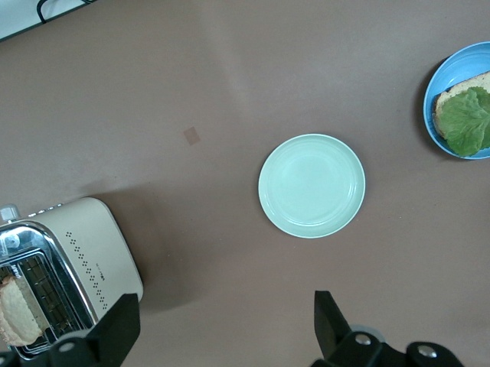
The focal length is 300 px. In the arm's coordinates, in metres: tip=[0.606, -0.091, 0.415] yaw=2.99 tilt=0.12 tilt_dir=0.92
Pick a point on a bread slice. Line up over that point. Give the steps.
Bread slice: pixel (23, 320)
Where the gripper would land: (254, 176)
Offset right in the image ~ -0.333 m
Offset up in the image ~ -0.175 m
Image right, in the arm's axes = (cos(yaw), sin(yaw)) = (cos(2.99), sin(2.99)) = (-0.989, 0.151)
Image up, in the arm's axes = (-sin(yaw), cos(yaw)) = (-0.151, -0.989)
Move = offset right * image right + offset up * image up = -0.333 * (-0.989, 0.151) + (-0.175) * (-0.151, -0.989) = (0.356, 0.123) m
Goal = tip + move = (0.606, -0.091) + (0.356, 0.123) = (0.962, 0.032) m
Length of the move = sqrt(0.356**2 + 0.123**2) = 0.377 m
Lined up already (within 0.02 m)? 0.377 >= 0.02, so no
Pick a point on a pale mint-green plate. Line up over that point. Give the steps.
Pale mint-green plate: pixel (311, 180)
Where the gripper would land: (254, 176)
Offset right in the image ~ 0.110 m
Offset up in the image ~ -0.009 m
Image right, in the arm's axes = (cos(yaw), sin(yaw)) = (cos(2.99), sin(2.99)) = (-0.989, 0.151)
Image up, in the arm's axes = (-sin(yaw), cos(yaw)) = (-0.151, -0.989)
Move = offset right * image right + offset up * image up = 0.110 * (-0.989, 0.151) + (-0.009) * (-0.151, -0.989) = (-0.107, 0.026) m
Goal = tip + move = (0.606, -0.091) + (-0.107, 0.026) = (0.499, -0.065) m
Length of the move = sqrt((-0.107)**2 + 0.026**2) = 0.110 m
Lined up already (within 0.02 m)? 0.110 >= 0.02, so no
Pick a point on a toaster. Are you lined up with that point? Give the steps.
Toaster: pixel (69, 250)
Where the gripper would land: (254, 176)
Offset right in the image ~ -0.279 m
Offset up in the image ~ -0.084 m
Image right, in the arm's axes = (cos(yaw), sin(yaw)) = (cos(2.99), sin(2.99)) = (-0.989, 0.151)
Image up, in the arm's axes = (-sin(yaw), cos(yaw)) = (-0.151, -0.989)
Move = offset right * image right + offset up * image up = -0.279 * (-0.989, 0.151) + (-0.084) * (-0.151, -0.989) = (0.289, 0.041) m
Goal = tip + move = (0.606, -0.091) + (0.289, 0.041) = (0.895, -0.050) m
Length of the move = sqrt(0.289**2 + 0.041**2) = 0.292 m
Lined up (within 0.02 m)? 0.292 >= 0.02, so no
